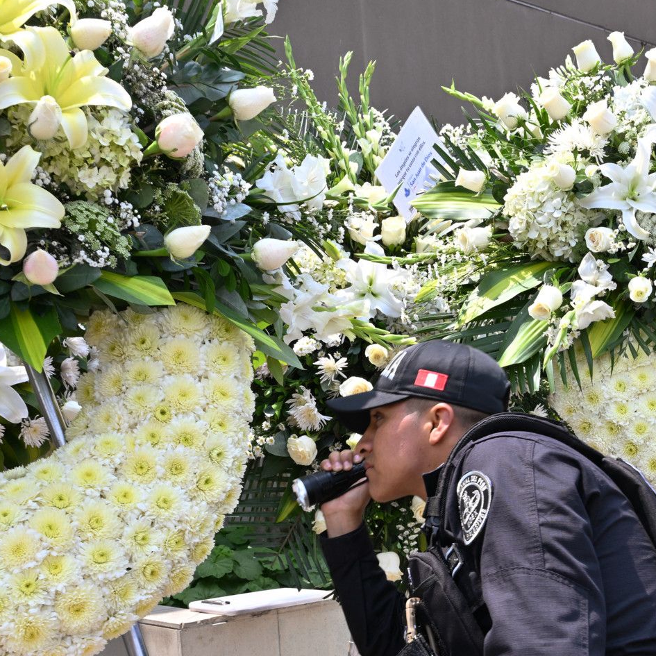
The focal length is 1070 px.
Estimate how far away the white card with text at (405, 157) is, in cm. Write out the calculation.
Edge pixels: (420, 107), (407, 220)
Physical size ≈ 26.7 cm
Apparent size = √((420 − 407)² + (220 − 107)²) = 114 px
Distance = focal length × physical size ÷ apparent size = 1070 × 26.7 ÷ 114 = 250.6 cm
